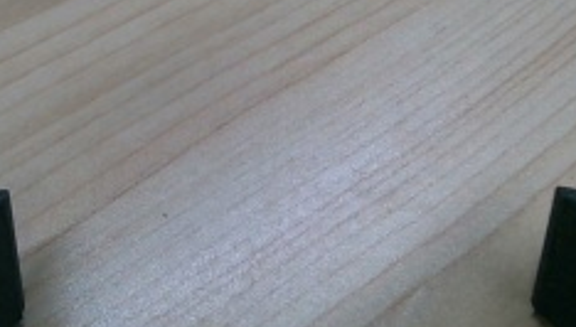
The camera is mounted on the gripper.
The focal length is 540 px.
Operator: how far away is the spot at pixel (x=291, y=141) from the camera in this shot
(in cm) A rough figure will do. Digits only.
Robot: 14
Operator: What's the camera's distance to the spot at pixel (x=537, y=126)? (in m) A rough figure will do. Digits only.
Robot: 0.15
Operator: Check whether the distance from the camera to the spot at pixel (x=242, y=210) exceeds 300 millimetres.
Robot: No
